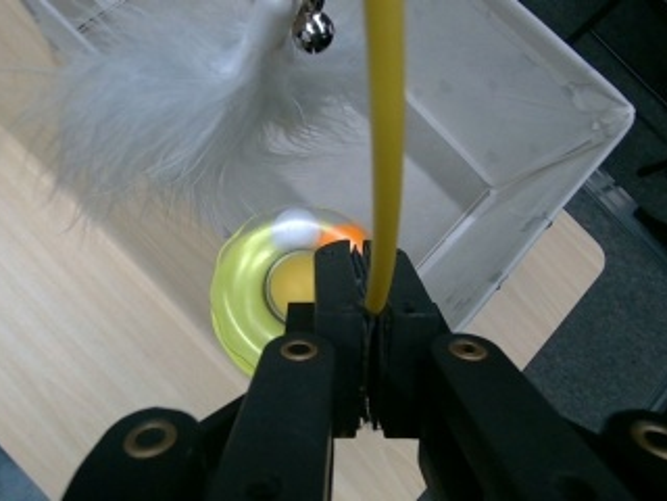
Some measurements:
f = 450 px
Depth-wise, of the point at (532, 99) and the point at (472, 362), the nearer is the point at (472, 362).
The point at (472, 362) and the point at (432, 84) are 19.0 in apart.
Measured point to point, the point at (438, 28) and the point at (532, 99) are 4.5 in apart.
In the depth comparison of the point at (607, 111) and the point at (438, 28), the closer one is the point at (607, 111).
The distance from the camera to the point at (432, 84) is 19.8 in.
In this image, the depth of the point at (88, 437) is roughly 16.5 in.
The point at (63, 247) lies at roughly 17.5 in from the camera.
